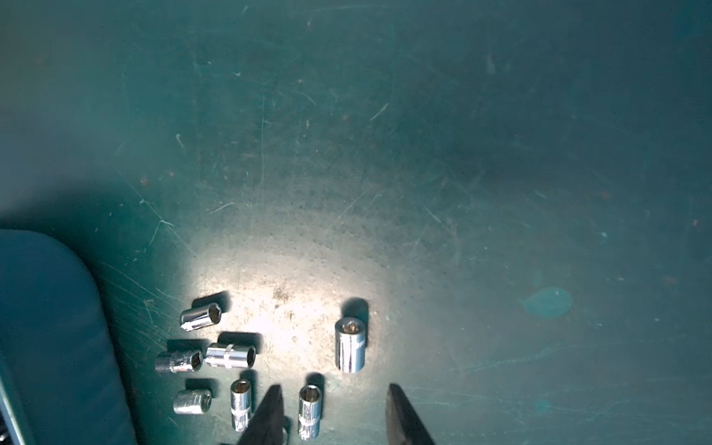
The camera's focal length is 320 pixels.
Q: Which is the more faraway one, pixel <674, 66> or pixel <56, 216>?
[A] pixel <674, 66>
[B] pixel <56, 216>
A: [B] pixel <56, 216>
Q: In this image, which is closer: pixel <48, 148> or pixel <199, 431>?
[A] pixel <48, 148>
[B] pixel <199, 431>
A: [A] pixel <48, 148>
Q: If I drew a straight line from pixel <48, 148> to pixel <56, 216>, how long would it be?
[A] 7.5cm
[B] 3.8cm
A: [B] 3.8cm
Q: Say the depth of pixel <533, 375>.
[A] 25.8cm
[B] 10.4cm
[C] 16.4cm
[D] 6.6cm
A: [C] 16.4cm
